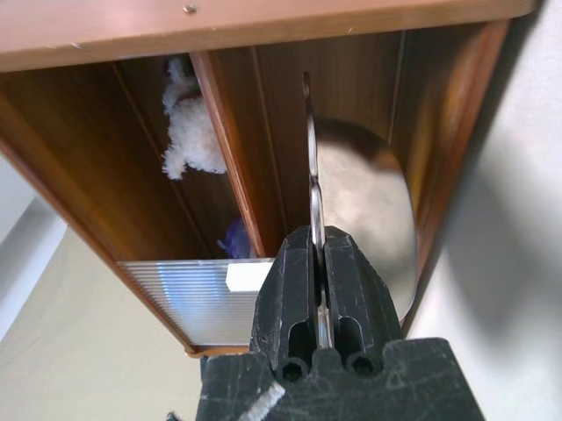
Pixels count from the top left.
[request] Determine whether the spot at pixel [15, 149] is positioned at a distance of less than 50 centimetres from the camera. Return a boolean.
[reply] true
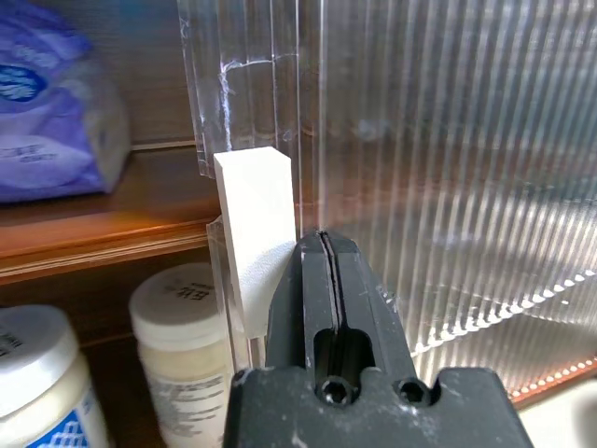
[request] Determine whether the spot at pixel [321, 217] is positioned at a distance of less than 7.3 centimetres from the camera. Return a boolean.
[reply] false
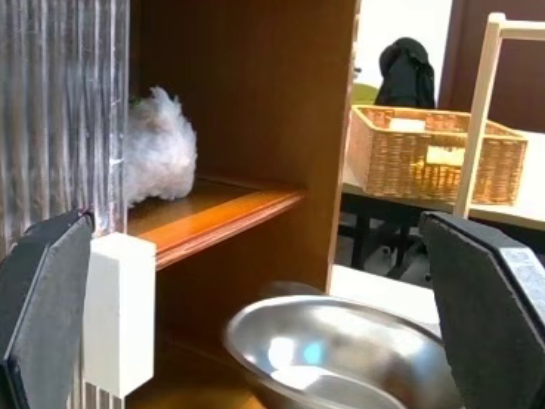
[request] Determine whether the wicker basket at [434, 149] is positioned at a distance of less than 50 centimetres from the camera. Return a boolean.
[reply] false
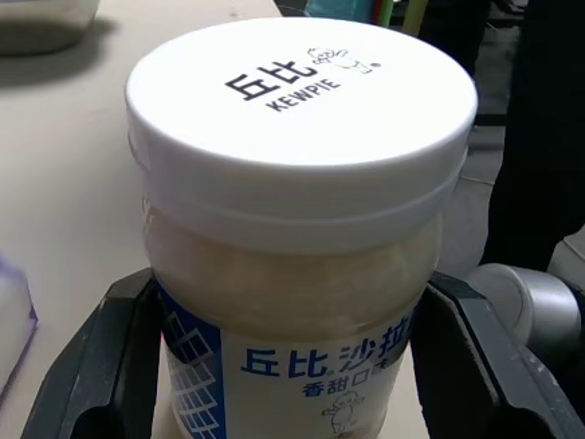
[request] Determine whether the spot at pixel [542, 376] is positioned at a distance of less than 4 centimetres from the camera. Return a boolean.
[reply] false
